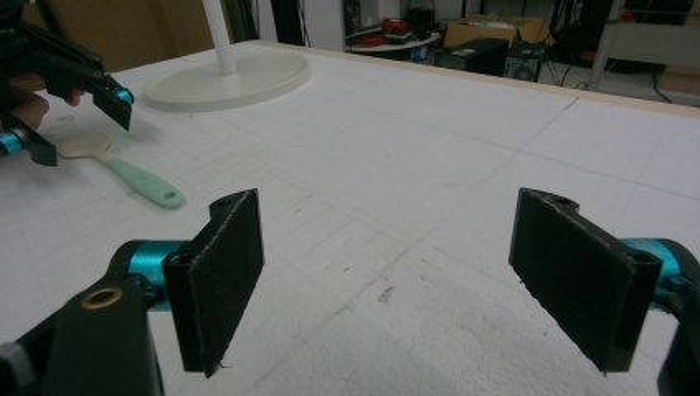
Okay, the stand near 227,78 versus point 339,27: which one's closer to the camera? the stand near 227,78
